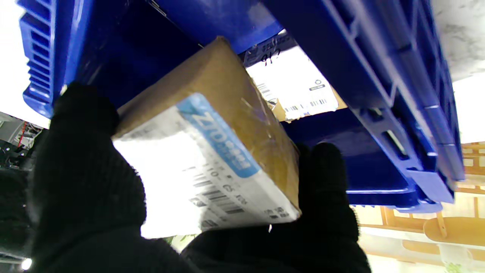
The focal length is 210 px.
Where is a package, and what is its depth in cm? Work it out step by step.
Location: (295, 88)
Edge pixels: (259, 43), (314, 114)
Span in pixels = sqrt((314 - 259)**2 + (114 - 43)**2) = 90 px
Actual span ~ 11.0 cm
Depth = focal length * actual span / span in pixels = 210 * 11.0 / 90 = 25.7 cm
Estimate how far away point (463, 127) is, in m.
0.284
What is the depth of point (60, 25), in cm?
8.0
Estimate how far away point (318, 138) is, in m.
0.286
